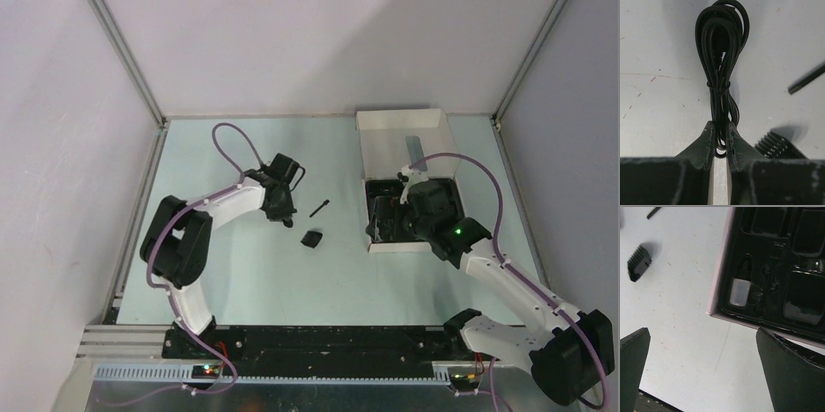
forward end effector travel left to the moulded tray at 820,262	0.079 m
the small pale bottle at 738,291 offset left or right of the gripper	right 0.042 m
TCP lateral offset to the moulded tray at 820,262	right 0.123 m
